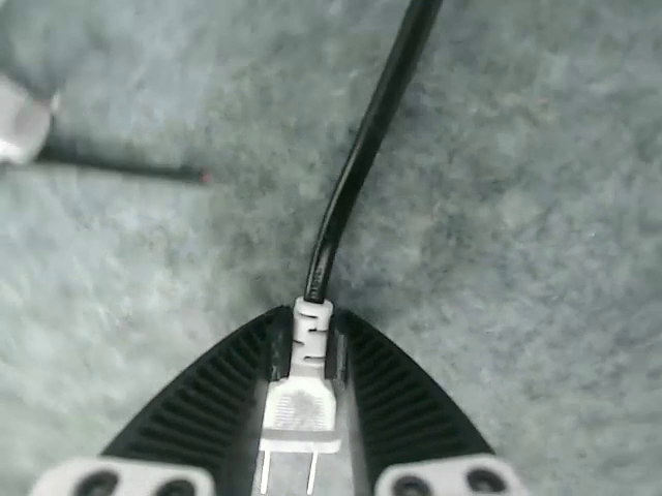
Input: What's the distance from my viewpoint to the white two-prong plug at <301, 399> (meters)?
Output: around 0.120 meters
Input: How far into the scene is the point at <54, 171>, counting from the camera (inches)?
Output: around 4.5 inches
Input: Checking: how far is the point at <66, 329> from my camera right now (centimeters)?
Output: around 13.0 centimeters
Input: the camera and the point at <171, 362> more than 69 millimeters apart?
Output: yes
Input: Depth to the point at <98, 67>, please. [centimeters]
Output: around 10.4 centimeters
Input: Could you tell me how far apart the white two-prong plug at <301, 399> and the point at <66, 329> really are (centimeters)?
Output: around 6.9 centimeters
